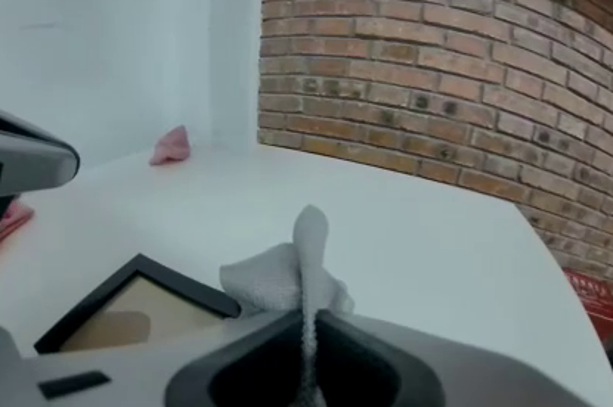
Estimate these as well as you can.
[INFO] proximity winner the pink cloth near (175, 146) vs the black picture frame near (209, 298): The black picture frame
